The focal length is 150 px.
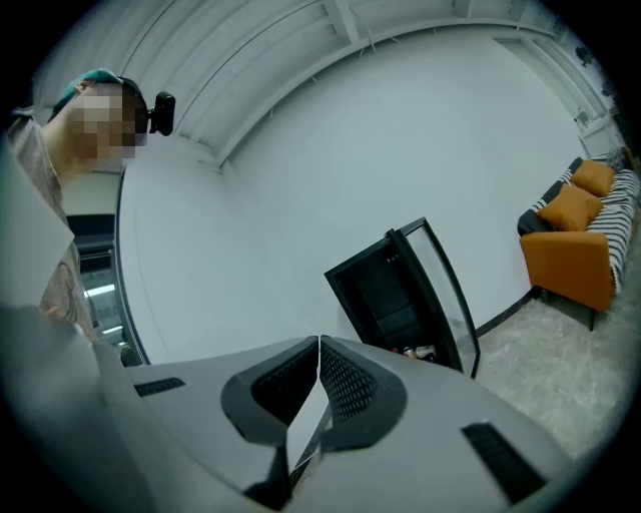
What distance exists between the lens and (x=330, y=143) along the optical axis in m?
1.083

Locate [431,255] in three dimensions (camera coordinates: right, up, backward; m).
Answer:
(0.788, 0.015, -0.944)

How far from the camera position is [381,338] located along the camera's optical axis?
0.854 metres

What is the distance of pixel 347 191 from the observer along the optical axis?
1.078 meters

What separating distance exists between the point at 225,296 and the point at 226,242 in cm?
43.8

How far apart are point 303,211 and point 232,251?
25.28 inches

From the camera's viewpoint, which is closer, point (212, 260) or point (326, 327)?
point (212, 260)

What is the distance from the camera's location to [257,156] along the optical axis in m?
1.301

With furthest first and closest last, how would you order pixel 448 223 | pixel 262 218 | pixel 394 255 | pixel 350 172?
pixel 262 218 → pixel 350 172 → pixel 448 223 → pixel 394 255

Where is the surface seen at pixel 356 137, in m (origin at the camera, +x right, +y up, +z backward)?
(0.282, 0.963, -1.010)

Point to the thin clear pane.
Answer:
[448,291]

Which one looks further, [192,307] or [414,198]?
[414,198]

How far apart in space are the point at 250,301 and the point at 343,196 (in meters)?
1.016

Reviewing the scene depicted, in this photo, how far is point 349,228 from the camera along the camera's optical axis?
108.9 centimetres

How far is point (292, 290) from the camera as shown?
1208 mm

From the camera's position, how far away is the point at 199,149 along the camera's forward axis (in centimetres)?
110.7

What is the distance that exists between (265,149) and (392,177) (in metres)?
1.209

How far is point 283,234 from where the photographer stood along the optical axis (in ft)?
4.022
